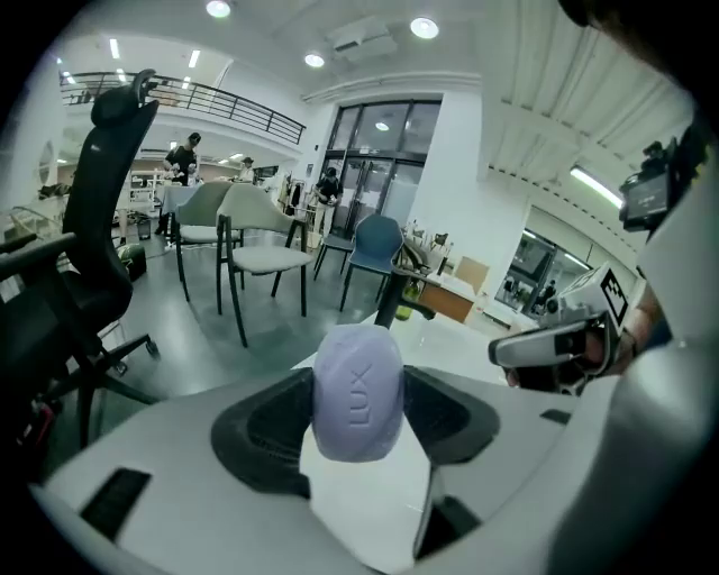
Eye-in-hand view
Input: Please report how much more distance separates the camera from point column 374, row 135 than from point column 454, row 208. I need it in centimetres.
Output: 66 cm
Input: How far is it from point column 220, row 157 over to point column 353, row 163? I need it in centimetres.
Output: 378 cm
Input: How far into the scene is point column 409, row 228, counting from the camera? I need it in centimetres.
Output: 327 cm
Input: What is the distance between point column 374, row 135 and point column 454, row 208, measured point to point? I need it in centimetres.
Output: 300 cm
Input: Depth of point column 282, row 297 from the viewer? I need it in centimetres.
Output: 130 cm
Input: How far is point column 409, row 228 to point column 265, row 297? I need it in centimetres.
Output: 298 cm
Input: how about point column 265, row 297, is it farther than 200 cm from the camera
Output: no
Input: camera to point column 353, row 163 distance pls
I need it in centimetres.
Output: 412 cm
